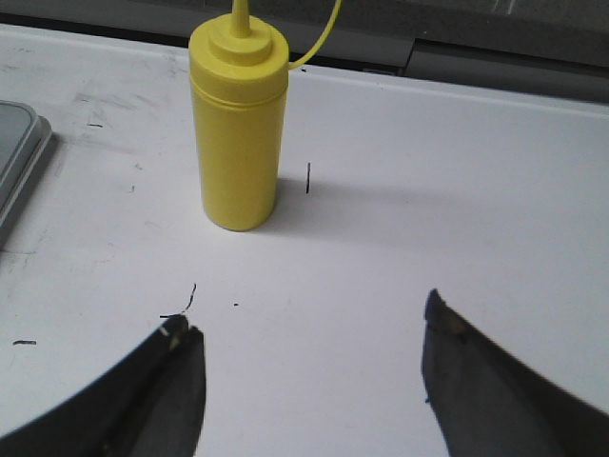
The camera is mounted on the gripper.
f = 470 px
Checking: how far is point (x=110, y=188) from my camera right now? about 409 millimeters
If you stretched a string from point (x=533, y=255) straight to point (x=299, y=35), how long would it be? about 325 millimeters
How far off is point (x=386, y=335) from whoever took this picture? about 363 millimeters
is point (x=299, y=35) nearer to camera compared to point (x=533, y=255)
(yes/no) no
